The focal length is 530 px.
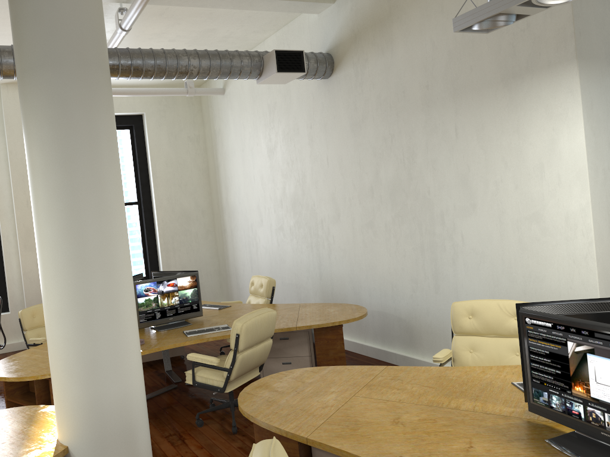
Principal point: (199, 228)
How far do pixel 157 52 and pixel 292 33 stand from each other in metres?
2.46

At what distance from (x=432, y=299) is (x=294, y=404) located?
2.98 m

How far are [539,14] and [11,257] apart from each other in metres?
7.85

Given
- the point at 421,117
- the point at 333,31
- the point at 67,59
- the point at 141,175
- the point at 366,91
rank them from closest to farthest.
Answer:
the point at 67,59, the point at 421,117, the point at 366,91, the point at 333,31, the point at 141,175

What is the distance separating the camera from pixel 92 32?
2.87m

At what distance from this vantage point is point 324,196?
6955 mm

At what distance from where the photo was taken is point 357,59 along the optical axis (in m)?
6.09

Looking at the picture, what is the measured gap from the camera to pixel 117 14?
573cm

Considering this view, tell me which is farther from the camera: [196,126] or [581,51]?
[196,126]

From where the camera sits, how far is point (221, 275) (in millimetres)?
10295

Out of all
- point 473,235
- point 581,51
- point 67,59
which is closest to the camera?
point 67,59

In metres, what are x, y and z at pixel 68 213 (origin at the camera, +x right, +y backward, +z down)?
(-0.69, -2.78, -0.08)

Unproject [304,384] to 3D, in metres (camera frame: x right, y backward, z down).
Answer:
(0.69, -3.45, 1.02)

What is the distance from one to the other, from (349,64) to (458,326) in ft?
11.2

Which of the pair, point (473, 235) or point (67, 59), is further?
point (473, 235)

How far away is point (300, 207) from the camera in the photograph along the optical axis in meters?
7.50

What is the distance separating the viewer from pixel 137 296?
5619mm

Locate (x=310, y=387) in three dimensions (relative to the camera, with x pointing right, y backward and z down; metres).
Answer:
(0.71, -3.38, 1.02)

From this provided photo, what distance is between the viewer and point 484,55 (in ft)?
15.1

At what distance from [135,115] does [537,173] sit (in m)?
7.13

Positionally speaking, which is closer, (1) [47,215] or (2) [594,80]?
(1) [47,215]

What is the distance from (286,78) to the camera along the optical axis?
6.18 metres

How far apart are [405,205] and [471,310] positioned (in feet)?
5.73
